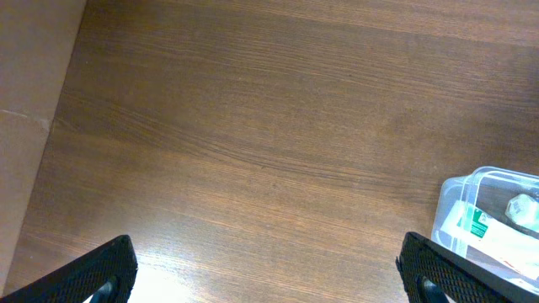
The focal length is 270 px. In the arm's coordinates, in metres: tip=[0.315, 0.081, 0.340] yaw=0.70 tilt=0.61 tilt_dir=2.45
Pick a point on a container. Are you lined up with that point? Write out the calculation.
Container: at (514, 245)
Spot straight below the gripper: (297, 204)
Offset right in the image ≈ 0.291 m
Offset up in the image ≈ -0.049 m
Image right, in the arm's axes = (cos(yaw), sin(yaw)) = (cos(0.70), sin(0.70)) = (0.765, 0.644)
Image up, in the arm's axes = (-sin(yaw), cos(yaw)) = (-0.644, 0.765)
Move = offset right × image right + offset up × image up = 0.291 × (0.765, 0.644) + (-0.049) × (-0.644, 0.765) = (0.254, 0.150) m
New position = tip + move = (0.315, 0.081) + (0.254, 0.150) = (0.569, 0.231) m
Distance to move = √(0.254² + 0.150²) = 0.295 m
Lined up (within 0.02 m)? 0.295 ≥ 0.02, so no
